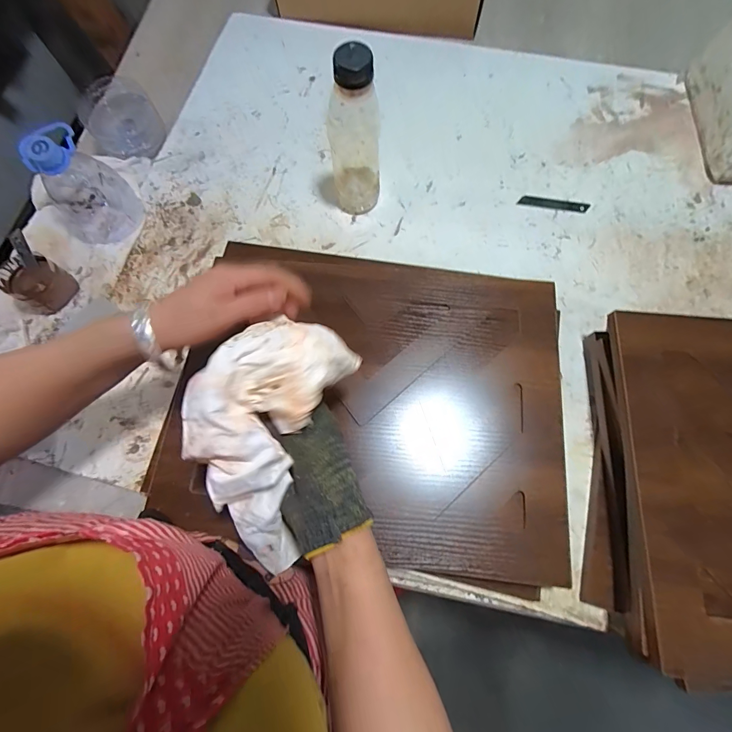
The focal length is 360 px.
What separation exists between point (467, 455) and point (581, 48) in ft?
2.482

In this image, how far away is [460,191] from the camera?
21.25 inches

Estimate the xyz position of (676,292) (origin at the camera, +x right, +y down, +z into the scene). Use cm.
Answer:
(41.2, -9.8, 47.8)

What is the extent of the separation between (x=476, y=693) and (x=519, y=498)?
3.470ft

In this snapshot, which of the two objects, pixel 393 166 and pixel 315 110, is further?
pixel 315 110

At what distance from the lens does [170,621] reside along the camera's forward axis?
179 millimetres

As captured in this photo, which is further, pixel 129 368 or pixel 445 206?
pixel 445 206

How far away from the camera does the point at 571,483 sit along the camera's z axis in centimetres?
40.7

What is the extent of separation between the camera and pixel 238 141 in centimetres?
58.5

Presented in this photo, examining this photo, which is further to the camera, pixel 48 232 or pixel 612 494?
pixel 48 232

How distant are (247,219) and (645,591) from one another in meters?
0.637

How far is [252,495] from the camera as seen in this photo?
30.2 centimetres

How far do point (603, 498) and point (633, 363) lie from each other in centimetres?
14.7

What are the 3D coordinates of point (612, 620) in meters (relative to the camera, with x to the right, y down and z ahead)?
(0.249, 0.258, 0.364)

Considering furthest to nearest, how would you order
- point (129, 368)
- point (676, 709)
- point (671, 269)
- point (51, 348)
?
point (676, 709) > point (671, 269) > point (129, 368) > point (51, 348)

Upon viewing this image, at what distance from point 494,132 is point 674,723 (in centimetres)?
174.4

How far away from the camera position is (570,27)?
2.107 ft

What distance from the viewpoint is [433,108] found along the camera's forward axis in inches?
22.74

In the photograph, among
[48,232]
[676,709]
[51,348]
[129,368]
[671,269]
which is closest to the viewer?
[51,348]

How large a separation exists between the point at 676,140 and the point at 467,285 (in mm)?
443

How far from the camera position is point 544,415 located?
388mm

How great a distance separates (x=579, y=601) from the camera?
14.56 inches

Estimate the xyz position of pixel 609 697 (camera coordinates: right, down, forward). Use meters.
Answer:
(0.792, 1.079, 1.170)
